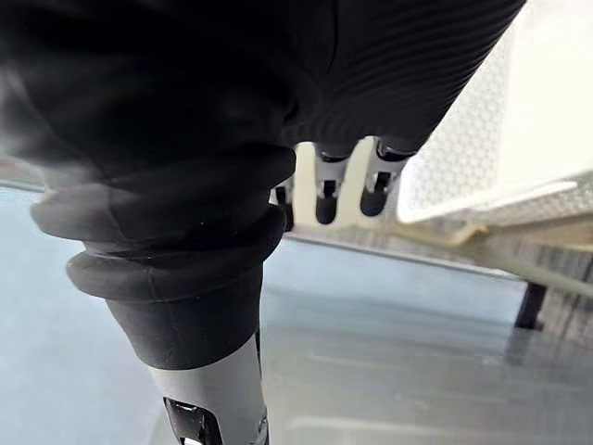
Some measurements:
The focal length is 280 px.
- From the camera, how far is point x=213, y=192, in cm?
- Approx. 5.2 centimeters
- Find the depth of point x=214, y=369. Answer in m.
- Approx. 0.073 meters
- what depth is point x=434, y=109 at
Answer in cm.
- Approx. 8.6 centimeters
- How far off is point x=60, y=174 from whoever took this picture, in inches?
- Approx. 1.9 inches
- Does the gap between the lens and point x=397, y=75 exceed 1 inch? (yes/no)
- Yes
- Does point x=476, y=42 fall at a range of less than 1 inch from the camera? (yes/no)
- No
